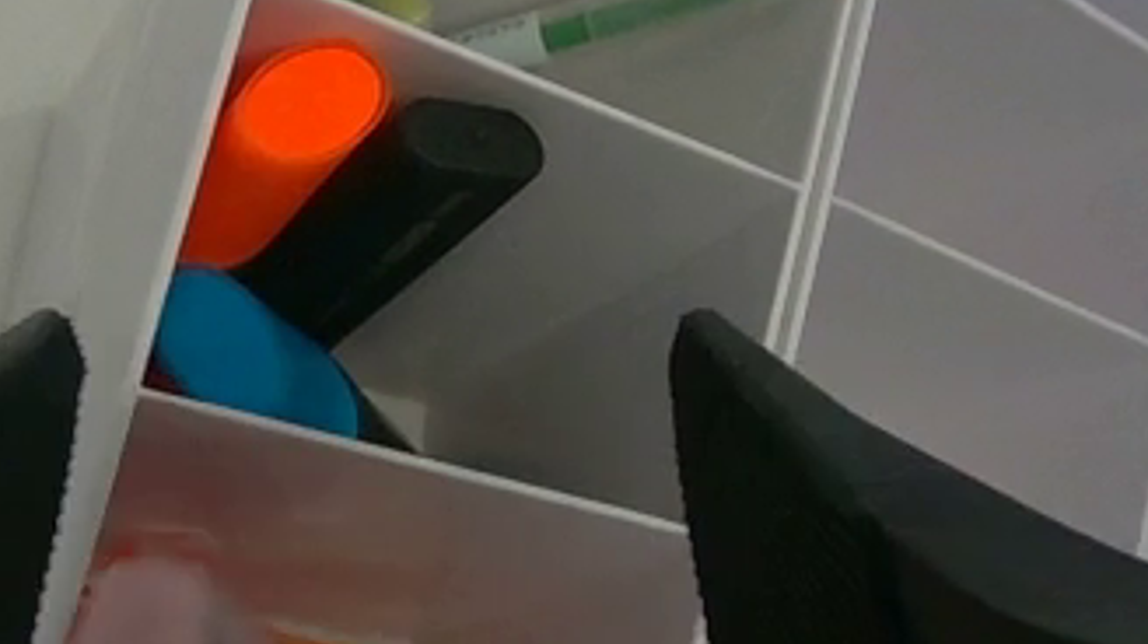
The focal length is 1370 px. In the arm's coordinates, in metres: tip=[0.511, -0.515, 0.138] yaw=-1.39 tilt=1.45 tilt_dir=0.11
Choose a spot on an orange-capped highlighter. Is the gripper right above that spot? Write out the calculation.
Orange-capped highlighter: at (316, 99)
Spot straight below the gripper: (190, 543)
Error right in the picture ≈ -0.005 m (as if seen from straight overhead; perspective puts the point's pixel right of the landing spot)
Error up in the picture ≈ 0.045 m
Picture right, in the arm's axes = (cos(yaw), sin(yaw)) = (cos(-1.39), sin(-1.39)) = (0.180, -0.984)
Picture up, in the arm's axes = (-sin(yaw), cos(yaw)) = (0.984, 0.180)
Move = error right × picture right + error up × picture up = -0.005 × (0.180, -0.984) + 0.045 × (0.984, 0.180) = (0.043, 0.013) m
Goal = tip + move = (0.511, -0.515) + (0.043, 0.013) = (0.554, -0.502) m
Length of the move = √(0.043² + 0.013²) = 0.045 m
Lined up (within 0.02 m)? 0.045 ≥ 0.02, so no
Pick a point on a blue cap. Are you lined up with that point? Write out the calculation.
Blue cap: at (229, 355)
Spot straight below the gripper: (190, 543)
Error right in the picture ≈ -0.005 m (as if seen from straight overhead; perspective puts the point's pixel right of the landing spot)
Error up in the picture ≈ 0.019 m
Picture right, in the arm's axes = (cos(yaw), sin(yaw)) = (cos(-1.39), sin(-1.39)) = (0.180, -0.984)
Picture up, in the arm's axes = (-sin(yaw), cos(yaw)) = (0.984, 0.180)
Move = error right × picture right + error up × picture up = -0.005 × (0.180, -0.984) + 0.019 × (0.984, 0.180) = (0.018, 0.008) m
Goal = tip + move = (0.511, -0.515) + (0.018, 0.008) = (0.529, -0.507) m
Length of the move = √(0.018² + 0.008²) = 0.01970 m
Lined up (within 0.02 m)? 0.01970 < 0.02, so yes
